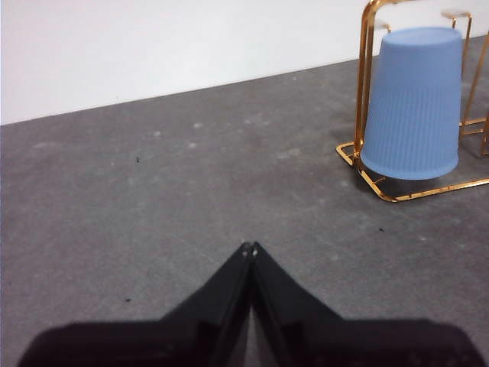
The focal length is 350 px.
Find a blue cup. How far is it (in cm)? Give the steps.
Location: (411, 129)
Edges: (408, 179), (415, 28)
Size in pixels = sqrt((415 - 408)^2 + (179 - 28)^2) = 151 px
True size ≈ 12.0 cm
Distance = focal length * true size / size in pixels = 350 * 12.0 / 151 = 27.8 cm
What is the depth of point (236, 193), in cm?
37.7
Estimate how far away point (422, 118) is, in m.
0.27
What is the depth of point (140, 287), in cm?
27.9
